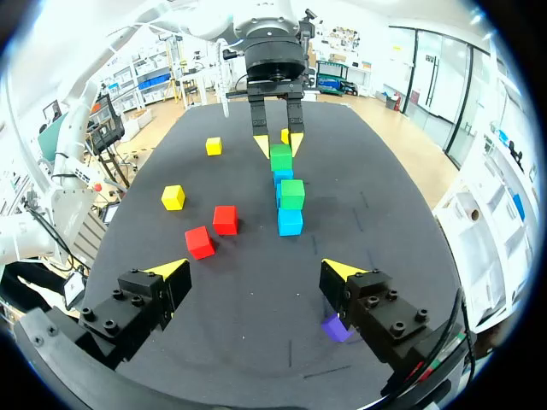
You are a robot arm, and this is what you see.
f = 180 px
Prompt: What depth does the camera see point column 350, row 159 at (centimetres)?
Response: Somewhere near 37.7 cm.

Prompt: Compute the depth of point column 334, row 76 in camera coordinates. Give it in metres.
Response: The camera is 3.261 m from point column 334, row 76.

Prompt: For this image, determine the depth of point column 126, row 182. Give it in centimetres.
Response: Roughly 128.2 cm from the viewpoint.

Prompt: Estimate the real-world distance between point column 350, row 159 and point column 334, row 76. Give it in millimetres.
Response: approx 4271 mm

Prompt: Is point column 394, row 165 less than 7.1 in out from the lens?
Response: no

